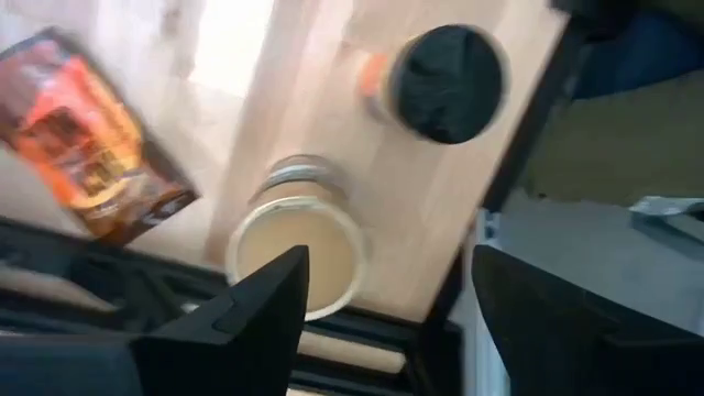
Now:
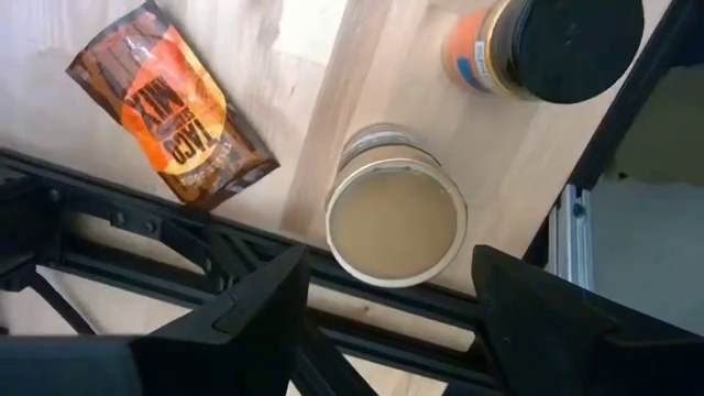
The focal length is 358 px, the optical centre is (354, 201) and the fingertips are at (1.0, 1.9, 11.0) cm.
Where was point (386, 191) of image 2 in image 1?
[286, 227]
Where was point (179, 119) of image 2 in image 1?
[88, 150]
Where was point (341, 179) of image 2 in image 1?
[247, 215]
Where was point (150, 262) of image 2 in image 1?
[46, 303]
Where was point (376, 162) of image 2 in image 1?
[280, 199]
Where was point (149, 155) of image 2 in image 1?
[51, 187]
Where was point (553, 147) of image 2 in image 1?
[463, 178]
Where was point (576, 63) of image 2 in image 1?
[454, 110]
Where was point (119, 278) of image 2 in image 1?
[7, 322]
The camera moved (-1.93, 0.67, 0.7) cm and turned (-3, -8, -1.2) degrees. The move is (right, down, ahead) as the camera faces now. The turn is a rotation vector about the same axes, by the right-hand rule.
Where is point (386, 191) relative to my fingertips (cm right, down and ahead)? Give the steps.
Same point in image 1: (286, 227)
Lens distortion: small
Corrected for the turn = (286, 227) rotated by (3, 8, 1.2) degrees = (337, 207)
Disparity in x = 337 - 386 = -49 px
Pixels from centre = 337 - 354 = -17 px
Depth = (focal length · move right - pixels from centre · move ahead) / disparity = (358 · (-1.93) - (-17) · 0.7) / (-49) = (-690.94 - (-11.9)) / (-49) = -679.04 / (-49) = 13.9 cm
Right of the camera = (x - centre x) · depth / focal length = (386 - 354) · 13.9 / 358 = 1.2 cm
Down from the camera = (y - centre y) · depth / focal length = (191 - 201) · 13.9 / 358 = -0.4 cm
From the fingertips = (right, down, depth) - fingertips = (1.2, -0.4, 13.9) - (1.0, 1.9, 11.0) = (0.2, -2.3, 2.9) cm
Between the fingers? no
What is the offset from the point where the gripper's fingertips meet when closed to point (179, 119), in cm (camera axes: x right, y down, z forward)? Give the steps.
Same point in image 1: (88, 150)
Lens distortion: small, but the point shifts too little to triangulate reliably
Estimated depth ≈ 23.2 cm
Right of the camera = (x - centre x) · depth / focal length = (179 - 354) · 23.2 / 358 = -11.3 cm
Down from the camera = (y - centre y) · depth / focal length = (119 - 201) · 23.2 / 358 = -5.3 cm
From the fingertips = (right, down, depth) - fingertips = (-11.3, -5.3, 23.2) - (1.0, 1.9, 11.0) = (-12.3, -7.2, 12.2) cm
Between the fingers? no
